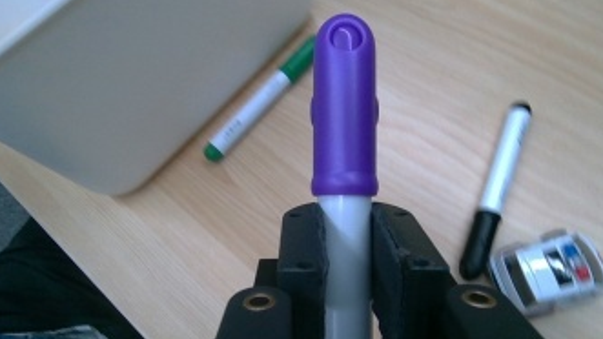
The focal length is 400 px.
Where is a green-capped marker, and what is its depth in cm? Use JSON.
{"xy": [257, 99], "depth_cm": 30.7}
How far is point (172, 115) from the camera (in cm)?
27.3
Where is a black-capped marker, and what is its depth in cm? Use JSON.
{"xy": [498, 192], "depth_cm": 26.0}
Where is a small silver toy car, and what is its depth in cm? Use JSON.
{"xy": [551, 270], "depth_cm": 21.3}
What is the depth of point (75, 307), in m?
0.361
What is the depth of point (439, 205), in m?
0.272
